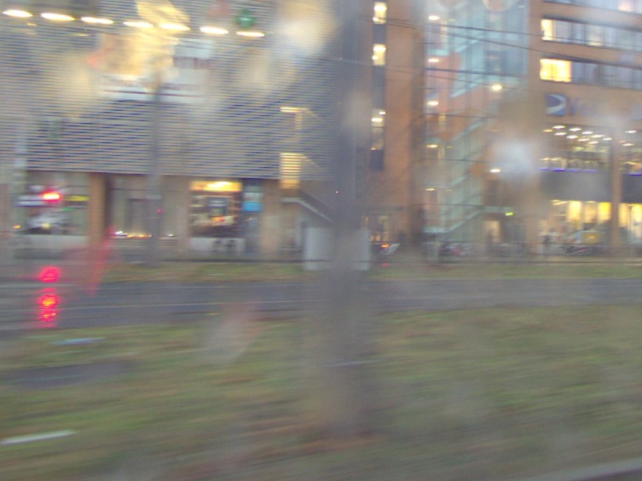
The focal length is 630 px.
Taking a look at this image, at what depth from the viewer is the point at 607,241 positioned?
51.4 m

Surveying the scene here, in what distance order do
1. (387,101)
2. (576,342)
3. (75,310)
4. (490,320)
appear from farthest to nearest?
1. (387,101)
2. (75,310)
3. (490,320)
4. (576,342)

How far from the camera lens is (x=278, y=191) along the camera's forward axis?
138 feet

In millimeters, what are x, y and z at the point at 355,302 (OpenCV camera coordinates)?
(229, 384, 4072)

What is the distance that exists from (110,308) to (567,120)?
47.9m

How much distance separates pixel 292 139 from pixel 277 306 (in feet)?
105

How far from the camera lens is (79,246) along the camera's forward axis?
40.3 metres

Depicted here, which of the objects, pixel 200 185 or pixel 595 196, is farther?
pixel 595 196

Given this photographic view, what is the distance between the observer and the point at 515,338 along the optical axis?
814cm

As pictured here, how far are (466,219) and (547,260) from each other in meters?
21.8

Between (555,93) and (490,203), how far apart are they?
38.1 ft

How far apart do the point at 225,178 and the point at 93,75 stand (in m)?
10.0

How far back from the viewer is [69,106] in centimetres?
3948

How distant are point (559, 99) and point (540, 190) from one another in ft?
24.2

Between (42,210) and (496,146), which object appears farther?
(496,146)

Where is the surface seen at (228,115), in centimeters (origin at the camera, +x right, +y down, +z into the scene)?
(-590, -776, 4074)

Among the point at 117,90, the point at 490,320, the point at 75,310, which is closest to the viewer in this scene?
the point at 490,320

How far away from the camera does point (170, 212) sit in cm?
4317

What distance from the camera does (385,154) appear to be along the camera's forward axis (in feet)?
158

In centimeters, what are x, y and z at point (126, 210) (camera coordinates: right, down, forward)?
(-1273, -193, 4271)

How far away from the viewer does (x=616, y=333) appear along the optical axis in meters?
8.36

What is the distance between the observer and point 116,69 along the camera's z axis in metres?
39.7
